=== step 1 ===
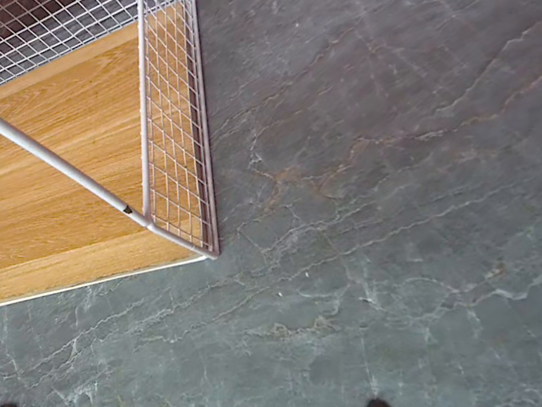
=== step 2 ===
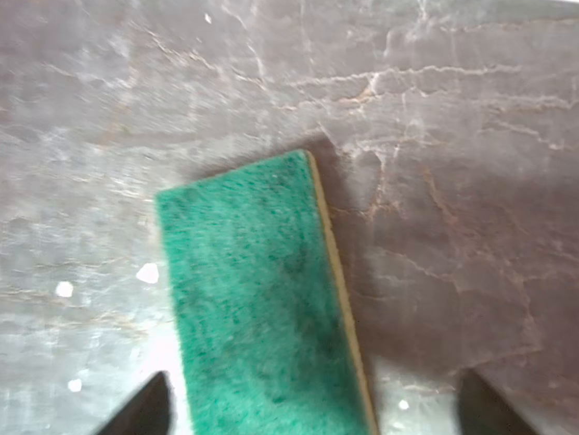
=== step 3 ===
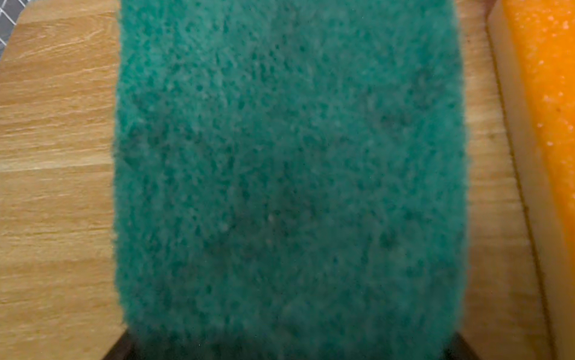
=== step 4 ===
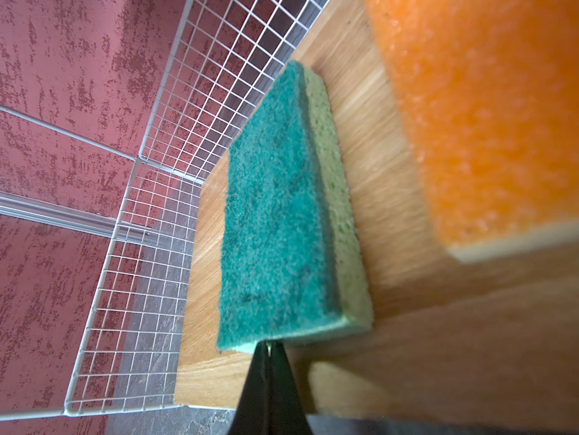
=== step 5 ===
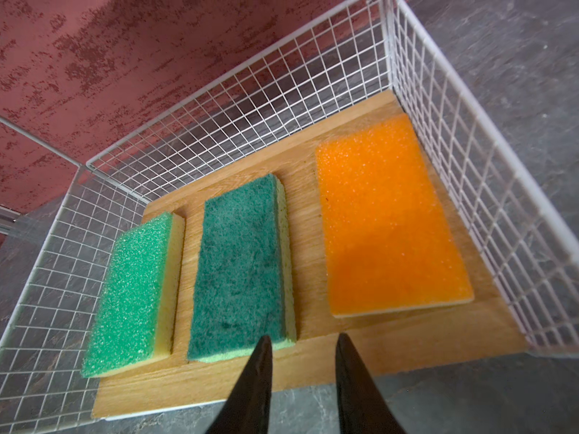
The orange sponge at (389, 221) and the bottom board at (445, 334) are 59 millimetres apart.
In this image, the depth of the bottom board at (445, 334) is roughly 120 millimetres.
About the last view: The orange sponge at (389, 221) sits 135 millimetres from the camera.
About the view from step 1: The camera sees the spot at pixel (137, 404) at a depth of 287 millimetres.
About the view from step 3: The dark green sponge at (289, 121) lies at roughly 73 millimetres from the camera.
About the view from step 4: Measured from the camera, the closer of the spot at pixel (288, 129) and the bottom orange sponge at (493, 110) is the bottom orange sponge at (493, 110).
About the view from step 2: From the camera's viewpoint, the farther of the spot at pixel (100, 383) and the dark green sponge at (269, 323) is the spot at pixel (100, 383).
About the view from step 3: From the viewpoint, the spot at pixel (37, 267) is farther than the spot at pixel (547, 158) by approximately 31 millimetres.
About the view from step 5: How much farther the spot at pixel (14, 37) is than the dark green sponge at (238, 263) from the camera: 114 millimetres.
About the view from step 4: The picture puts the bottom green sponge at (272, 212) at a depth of 101 millimetres.
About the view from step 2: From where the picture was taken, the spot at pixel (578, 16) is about 130 millimetres away.
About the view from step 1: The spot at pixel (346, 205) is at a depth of 281 millimetres.
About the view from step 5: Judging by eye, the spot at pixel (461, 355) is 114 millimetres from the camera.
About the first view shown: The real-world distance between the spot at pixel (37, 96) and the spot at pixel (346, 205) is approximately 273 millimetres.
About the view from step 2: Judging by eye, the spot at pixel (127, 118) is 183 millimetres from the camera.
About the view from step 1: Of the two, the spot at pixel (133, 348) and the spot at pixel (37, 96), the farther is the spot at pixel (37, 96).
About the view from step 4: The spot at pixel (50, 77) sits 294 millimetres from the camera.
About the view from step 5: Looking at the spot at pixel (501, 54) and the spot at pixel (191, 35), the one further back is the spot at pixel (191, 35).
